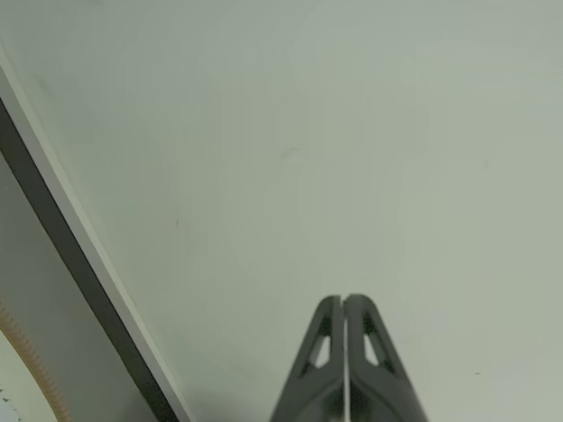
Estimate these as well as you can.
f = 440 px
The camera is separated from the spot at pixel x=474, y=393 by 0.687m.
Of the spot at pixel x=339, y=158 and the spot at pixel x=275, y=337, the one with the larger depth is the spot at pixel x=275, y=337.
Going straight from the spot at pixel x=372, y=163 to the spot at pixel x=458, y=149 covers 0.106m.
Relative to the camera, the spot at pixel x=278, y=22 sits at a depth of 0.516m.
Depth-wise, of the spot at pixel x=41, y=320 and the spot at pixel x=458, y=149, the nearer is the spot at pixel x=458, y=149.
The z-distance from the camera to the spot at pixel x=372, y=163 is 0.559m.
